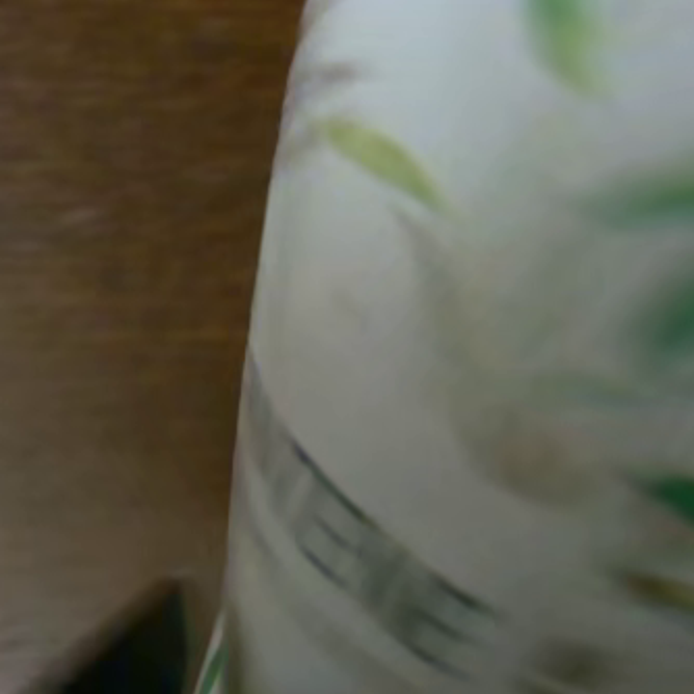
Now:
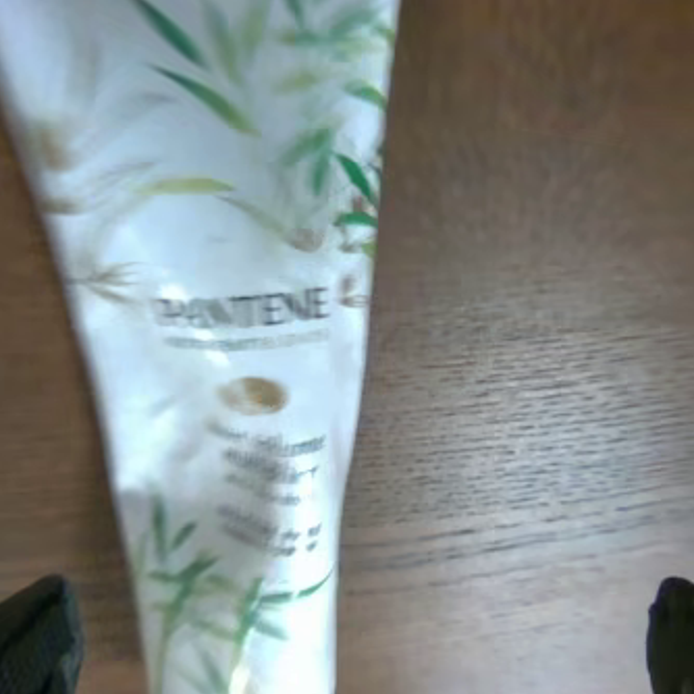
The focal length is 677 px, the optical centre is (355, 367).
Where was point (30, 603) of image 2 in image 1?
on the gripper
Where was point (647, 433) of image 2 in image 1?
out of view
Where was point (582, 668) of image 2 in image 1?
out of view
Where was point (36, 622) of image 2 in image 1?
on the gripper
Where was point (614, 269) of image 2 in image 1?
out of view
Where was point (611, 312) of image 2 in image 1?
out of view
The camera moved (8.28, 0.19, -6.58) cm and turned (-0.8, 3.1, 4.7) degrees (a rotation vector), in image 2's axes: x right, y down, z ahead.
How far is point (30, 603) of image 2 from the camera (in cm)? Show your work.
In image 1: it moves with the camera, so can't triangulate
Estimated depth ≈ 8.4 cm
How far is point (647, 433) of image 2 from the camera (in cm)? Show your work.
In image 1: out of view, so can't triangulate
Estimated depth ≈ 21.2 cm
